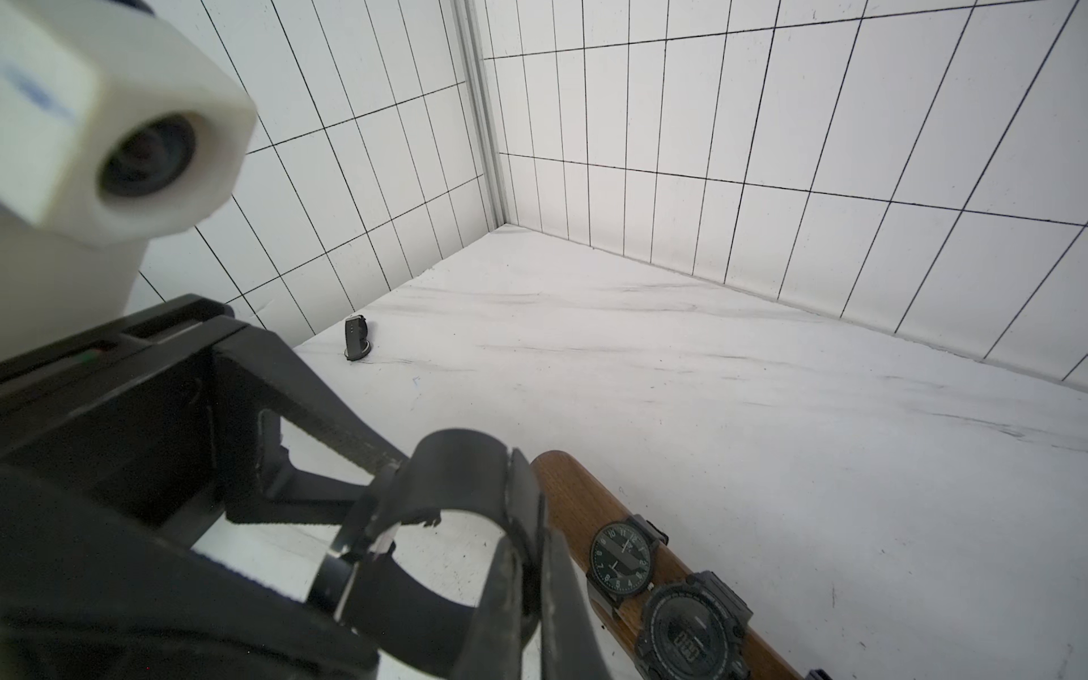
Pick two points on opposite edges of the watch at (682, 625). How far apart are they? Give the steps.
Actual size ≈ 5.4 cm
Edges: (642, 625), (746, 625)
Size in pixels = 746 - 642 = 104 px
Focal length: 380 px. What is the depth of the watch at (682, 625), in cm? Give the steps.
Depth = focal length * actual size / size in pixels = 380 * 5.4 / 104 = 19.7 cm
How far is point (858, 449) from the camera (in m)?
0.372
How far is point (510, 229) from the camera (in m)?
0.881
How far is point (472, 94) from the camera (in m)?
0.777
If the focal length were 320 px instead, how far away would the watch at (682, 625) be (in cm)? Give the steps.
Depth = focal length * actual size / size in pixels = 320 * 5.4 / 104 = 16.6 cm
